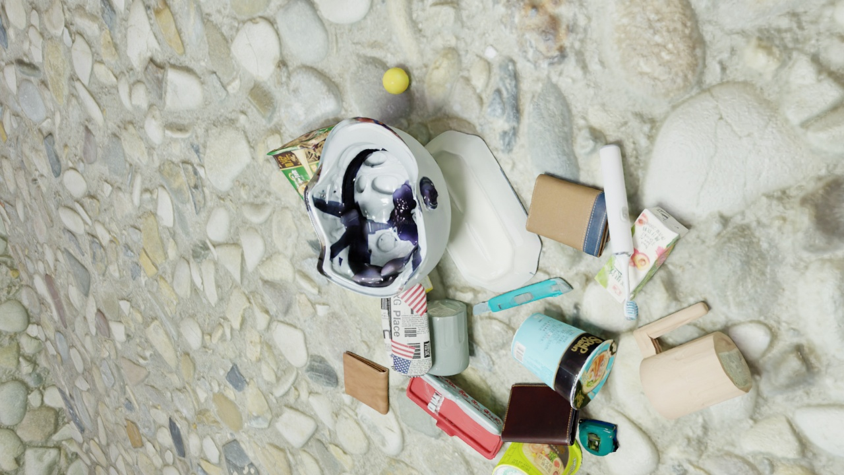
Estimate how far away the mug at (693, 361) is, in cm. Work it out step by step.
Edges: (643, 390), (738, 349)
True size: about 13.3 cm
Size in the image = sqrt((738 - 643)^2 + (390 - 349)^2) = 103 px
Focal length: about 610 px
Depth = focal length * true size / size in the image = 610 * 13.3 / 103 = 78.8 cm
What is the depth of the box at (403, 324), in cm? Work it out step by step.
Edges: (411, 287), (420, 376)
True size: about 14.3 cm
Size in the image = sqrt((420 - 411)^2 + (376 - 287)^2) = 89 px
Depth = focal length * true size / size in the image = 610 * 14.3 / 89 = 98.0 cm
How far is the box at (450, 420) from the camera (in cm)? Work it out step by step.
Edges: (410, 378), (501, 447)
True size: about 19.7 cm
Size in the image = sqrt((501 - 410)^2 + (447 - 378)^2) = 114 px
Depth = focal length * true size / size in the image = 610 * 19.7 / 114 = 105.4 cm
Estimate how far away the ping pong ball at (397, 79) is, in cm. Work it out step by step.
Edges: (381, 80), (410, 80)
True size: about 4.4 cm
Size in the image = 410 - 381 = 29 px
Depth = focal length * true size / size in the image = 610 * 4.4 / 29 = 92.6 cm
